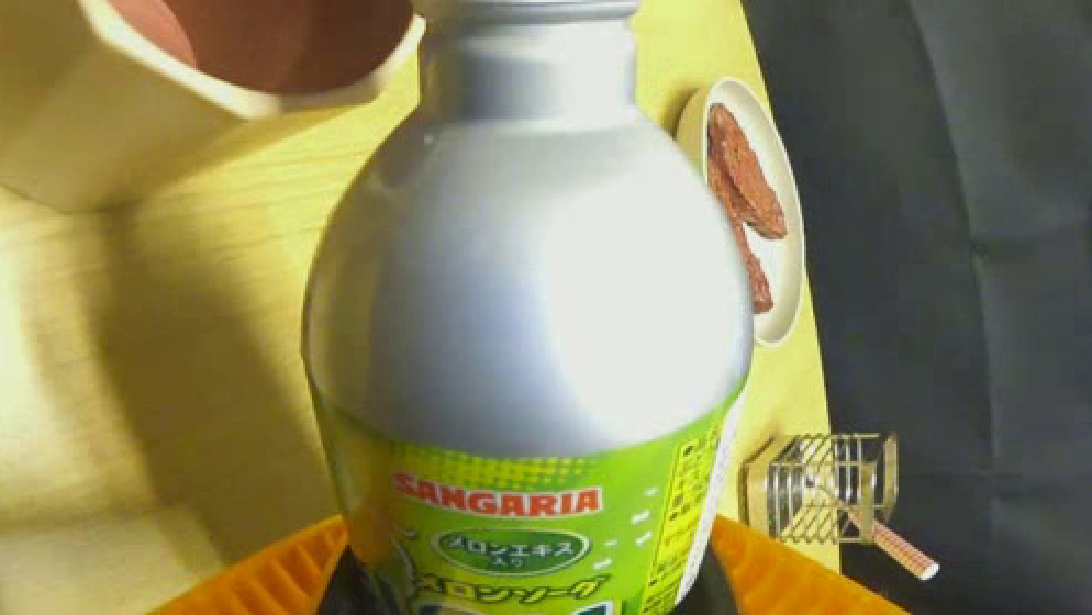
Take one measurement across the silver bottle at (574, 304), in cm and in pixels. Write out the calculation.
Physical span ≈ 5.9 cm
Edge pixels: (308, 375), (740, 261)
Span in pixels = √((740 - 308)² + (375 - 261)²) = 447 px
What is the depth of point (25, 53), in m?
0.113
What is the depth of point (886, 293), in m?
0.689
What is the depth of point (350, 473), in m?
0.095
